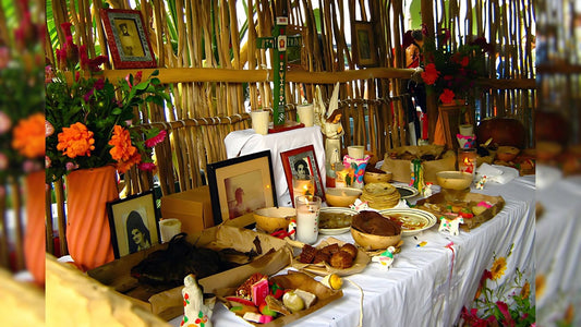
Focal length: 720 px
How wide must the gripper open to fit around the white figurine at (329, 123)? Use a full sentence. For the white figurine at (329, 123), the width is 0.09 m.
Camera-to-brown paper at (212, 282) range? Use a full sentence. The camera is separated from the brown paper at (212, 282) by 1.79 m.
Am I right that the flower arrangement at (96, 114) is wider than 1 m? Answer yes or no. no
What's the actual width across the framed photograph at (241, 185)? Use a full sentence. For the framed photograph at (241, 185), the width is 0.23 m.
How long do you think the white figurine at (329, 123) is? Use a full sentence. The real-world length of the white figurine at (329, 123) comes to approximately 0.30 m.
